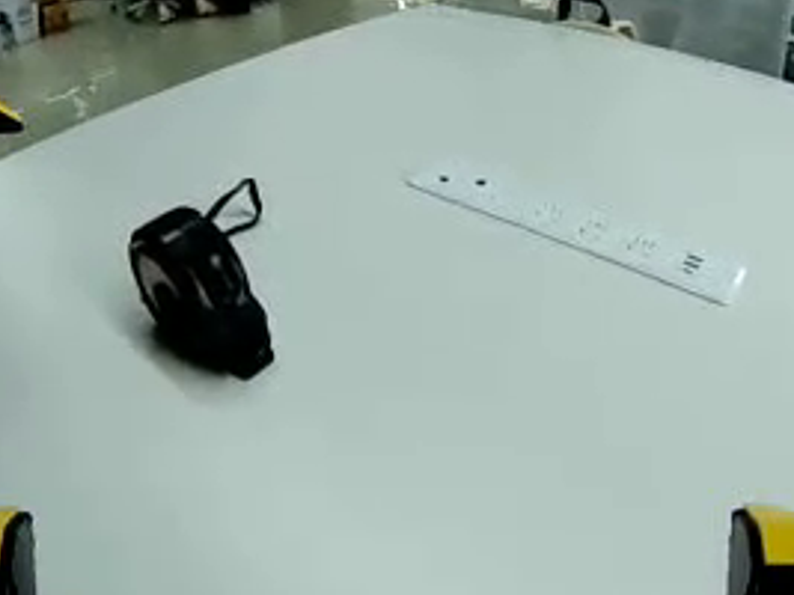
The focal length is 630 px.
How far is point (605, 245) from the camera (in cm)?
46.6
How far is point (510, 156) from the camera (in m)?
0.60
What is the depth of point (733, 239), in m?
0.47
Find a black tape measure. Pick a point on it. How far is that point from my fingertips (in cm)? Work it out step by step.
Where the fingertips would meet: pixel (404, 510), depth ≈ 12.5 cm
Black tape measure: pixel (191, 284), depth ≈ 34.3 cm
Ahead = object depth − fingertip depth = 34.3 − 12.5 = 21.8 cm
Right of the fingertips ≈ -11.4 cm
Down from the fingertips ≈ -2.7 cm
Distance = √(ahead² + right² + down²) = √(21.8² + (-11.4)² + (-2.7)²) = 24.7 cm
